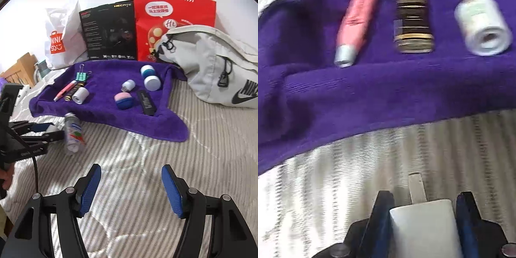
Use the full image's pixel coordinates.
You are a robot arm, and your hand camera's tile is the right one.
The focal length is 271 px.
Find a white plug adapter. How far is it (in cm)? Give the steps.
Position in the image: (427, 237)
Edges: (393, 228), (455, 218)
Span in the image = sqrt((455 - 393)^2 + (228 - 218)^2) = 63 px
Real span ≈ 2.4 cm
Distance = focal length * real span / span in the image = 271 * 2.4 / 63 = 10.3 cm
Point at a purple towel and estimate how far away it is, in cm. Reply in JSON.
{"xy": [385, 98], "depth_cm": 13.1}
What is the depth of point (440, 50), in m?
0.174
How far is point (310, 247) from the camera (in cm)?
11.3
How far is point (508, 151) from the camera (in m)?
0.147
